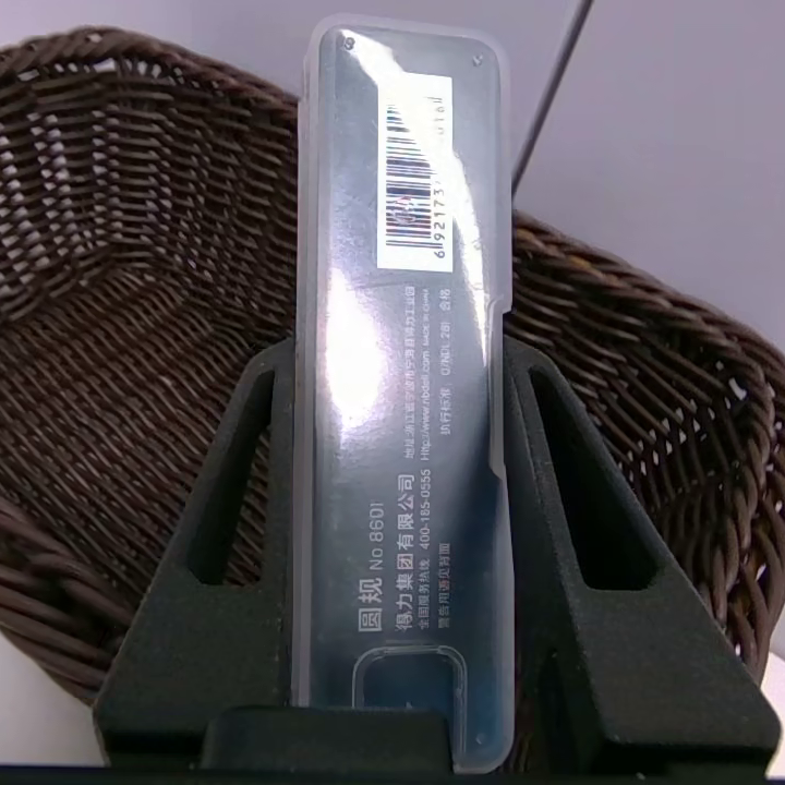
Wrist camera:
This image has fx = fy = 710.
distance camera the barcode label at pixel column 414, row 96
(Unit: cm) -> ~12.5 centimetres
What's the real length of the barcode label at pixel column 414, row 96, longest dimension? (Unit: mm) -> ~35 millimetres
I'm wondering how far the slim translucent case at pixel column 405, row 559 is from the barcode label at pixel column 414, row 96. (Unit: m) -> ~0.081 metres
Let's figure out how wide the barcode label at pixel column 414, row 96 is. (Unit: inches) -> ~0.5 inches
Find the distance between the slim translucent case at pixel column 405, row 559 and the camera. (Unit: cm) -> ~12.1 centimetres
